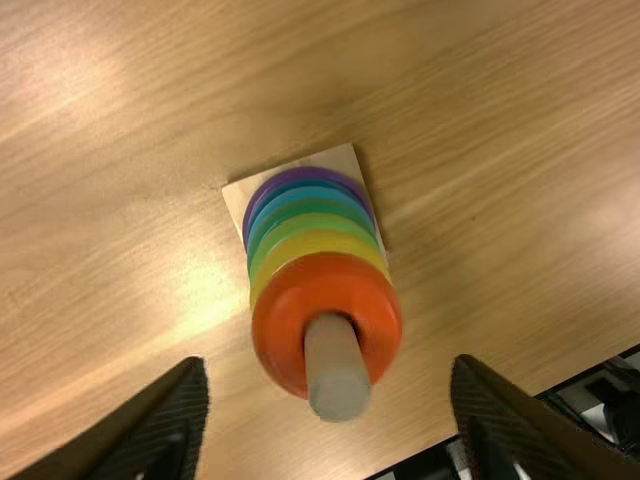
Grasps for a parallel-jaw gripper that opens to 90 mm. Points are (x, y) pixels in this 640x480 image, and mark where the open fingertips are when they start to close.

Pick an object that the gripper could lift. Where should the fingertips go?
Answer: [[236, 322], [414, 303]]

